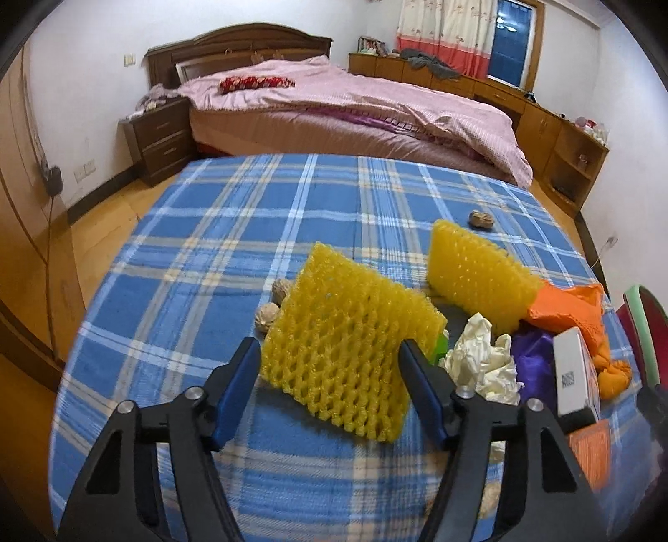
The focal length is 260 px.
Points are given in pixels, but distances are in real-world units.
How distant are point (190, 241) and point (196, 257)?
2.5 cm

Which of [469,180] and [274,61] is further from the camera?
[274,61]

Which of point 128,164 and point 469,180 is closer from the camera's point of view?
point 469,180

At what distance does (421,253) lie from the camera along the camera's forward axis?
8.00 inches

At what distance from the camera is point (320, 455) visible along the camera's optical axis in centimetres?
10.4

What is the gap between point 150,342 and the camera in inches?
5.37

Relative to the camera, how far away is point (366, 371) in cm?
11.0

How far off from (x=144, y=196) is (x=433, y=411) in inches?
70.80

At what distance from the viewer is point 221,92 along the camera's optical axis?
1147 millimetres

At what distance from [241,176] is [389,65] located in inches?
130.49

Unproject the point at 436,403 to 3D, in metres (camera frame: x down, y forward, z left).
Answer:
(0.041, 0.070, -0.034)

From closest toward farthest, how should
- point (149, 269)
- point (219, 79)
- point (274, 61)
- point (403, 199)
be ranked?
point (149, 269) < point (403, 199) < point (219, 79) < point (274, 61)

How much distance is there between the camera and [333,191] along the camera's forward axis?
26.0cm

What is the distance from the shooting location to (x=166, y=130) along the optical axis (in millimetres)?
1173

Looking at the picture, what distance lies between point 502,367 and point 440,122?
822 mm

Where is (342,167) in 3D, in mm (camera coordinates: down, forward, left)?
(-136, 302, -14)

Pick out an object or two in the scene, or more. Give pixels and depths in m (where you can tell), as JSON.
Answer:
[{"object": "peanut shell", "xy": [481, 219], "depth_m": 0.229}, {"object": "yellow foam net", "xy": [342, 350]}, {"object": "bed", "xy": [334, 113], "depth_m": 0.846}, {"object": "blue plaid tablecloth", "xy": [251, 217], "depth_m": 0.225}]

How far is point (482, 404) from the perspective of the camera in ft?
0.213
